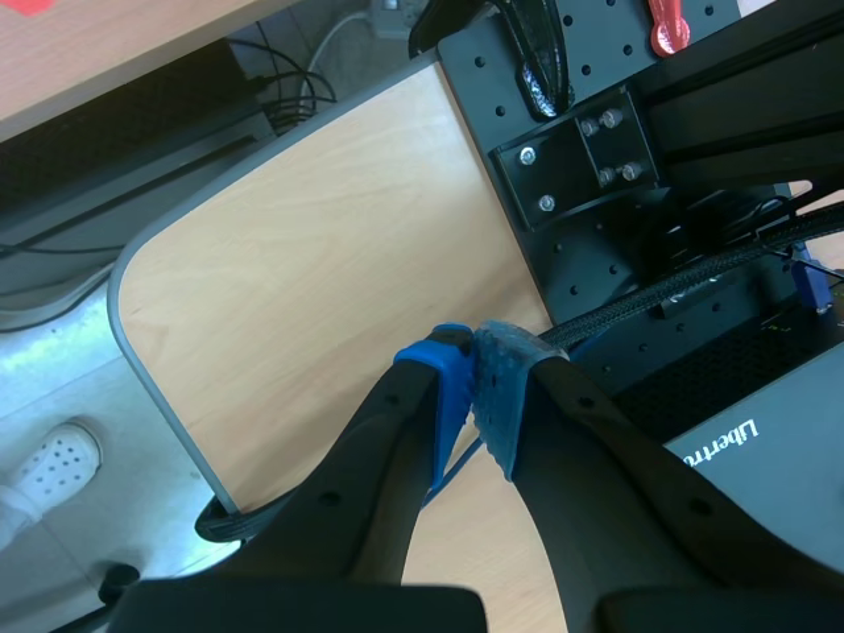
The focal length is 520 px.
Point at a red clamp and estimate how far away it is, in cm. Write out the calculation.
Position in the image: (669, 36)
Edge pixels: (652, 28), (688, 27)
Apparent size = sqrt((688 - 652)^2 + (28 - 27)^2) = 36 px
Real size ≈ 2.2 cm
Depth = focal length * real size / apparent size = 520 * 2.2 / 36 = 31.8 cm
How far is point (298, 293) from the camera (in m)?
0.31
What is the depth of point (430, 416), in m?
0.10
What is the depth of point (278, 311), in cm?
31.3
